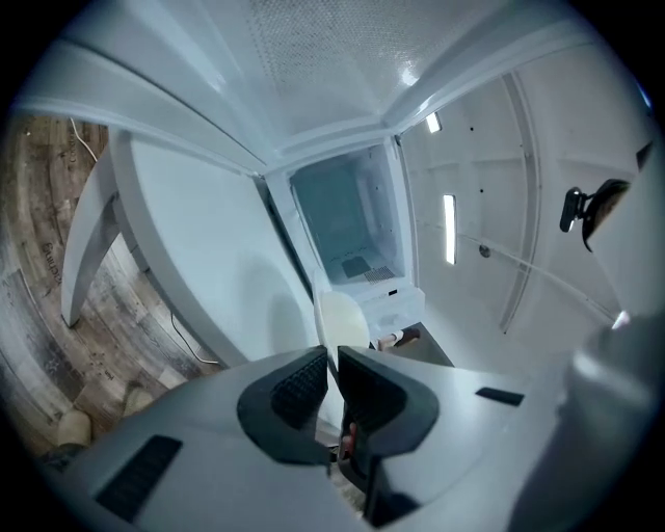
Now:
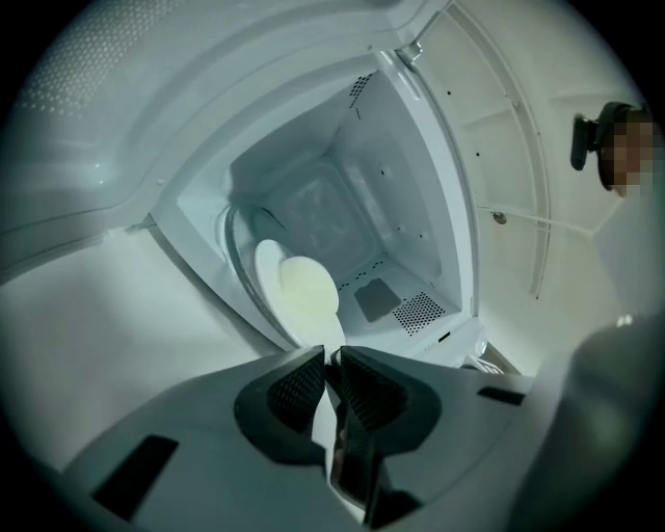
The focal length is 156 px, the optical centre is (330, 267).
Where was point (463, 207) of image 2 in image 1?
[407, 214]
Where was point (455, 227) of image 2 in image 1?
[401, 222]
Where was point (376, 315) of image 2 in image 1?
[353, 274]
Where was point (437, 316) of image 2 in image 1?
[390, 277]
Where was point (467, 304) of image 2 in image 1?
[408, 273]
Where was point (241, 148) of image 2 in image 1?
[315, 163]
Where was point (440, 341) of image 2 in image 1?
[389, 294]
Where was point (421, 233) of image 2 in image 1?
[391, 229]
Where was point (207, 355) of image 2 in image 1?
[273, 246]
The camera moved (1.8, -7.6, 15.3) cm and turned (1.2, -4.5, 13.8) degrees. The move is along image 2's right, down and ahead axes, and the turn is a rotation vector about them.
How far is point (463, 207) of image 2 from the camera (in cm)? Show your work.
Same point in image 1: (407, 214)
Lens distortion: too large to triangulate
Depth ≈ 11.4 cm
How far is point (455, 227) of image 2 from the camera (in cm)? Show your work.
Same point in image 1: (401, 222)
Lens distortion: too large to triangulate
Depth ≈ 12.1 cm
